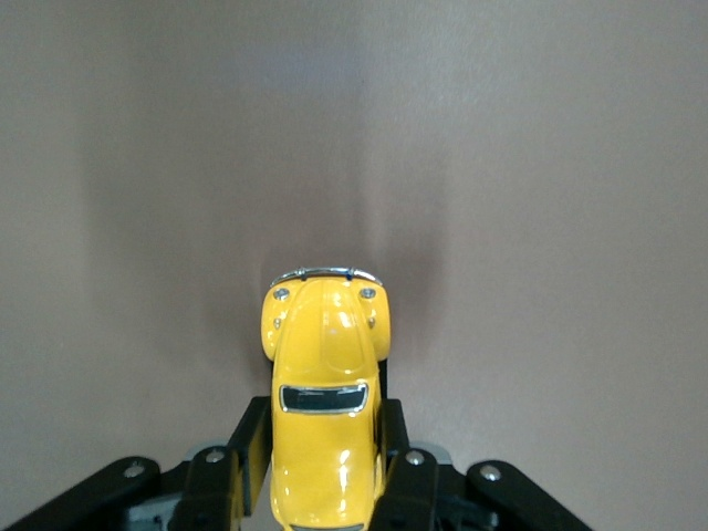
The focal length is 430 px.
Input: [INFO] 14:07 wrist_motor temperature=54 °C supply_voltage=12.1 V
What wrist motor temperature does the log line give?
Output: The log line gives a wrist motor temperature of 54 °C.
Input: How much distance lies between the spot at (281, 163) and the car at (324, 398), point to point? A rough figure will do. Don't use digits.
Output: Eight centimetres.
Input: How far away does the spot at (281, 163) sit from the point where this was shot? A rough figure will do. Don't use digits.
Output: Sixteen centimetres.
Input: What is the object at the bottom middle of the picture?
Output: It is a shiny yellow toy car.
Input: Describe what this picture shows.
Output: A black gripper is holding a glossy yellow toy car in front of a plain grey surface.
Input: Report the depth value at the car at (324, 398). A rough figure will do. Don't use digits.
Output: Fourteen centimetres.
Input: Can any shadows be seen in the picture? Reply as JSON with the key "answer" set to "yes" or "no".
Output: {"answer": "yes"}
